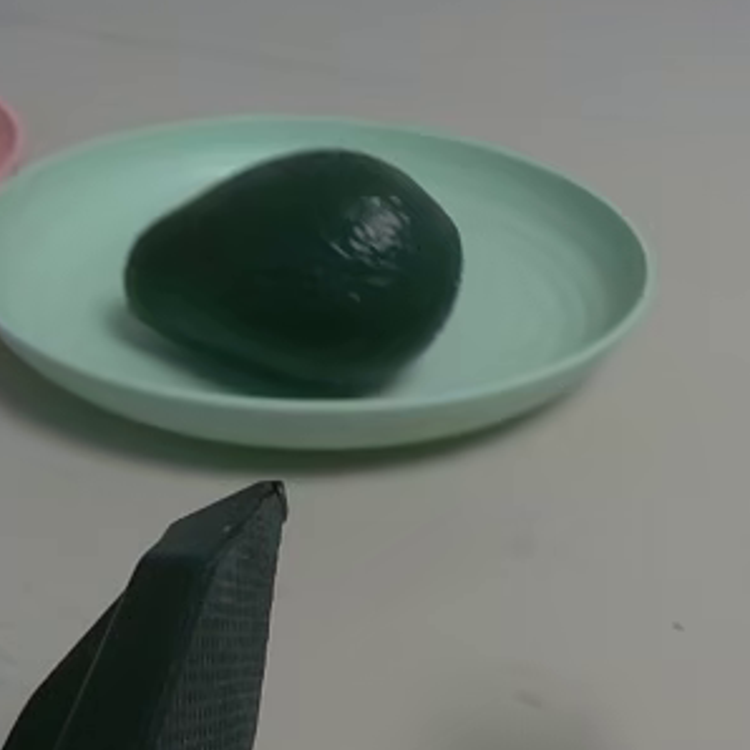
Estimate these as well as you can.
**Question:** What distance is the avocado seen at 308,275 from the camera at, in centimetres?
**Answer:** 22.3 cm

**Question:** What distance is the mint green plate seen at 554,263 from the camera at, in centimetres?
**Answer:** 31.6 cm

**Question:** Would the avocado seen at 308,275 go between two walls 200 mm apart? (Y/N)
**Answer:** Y

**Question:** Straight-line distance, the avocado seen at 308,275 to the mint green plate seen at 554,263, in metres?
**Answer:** 0.114 m

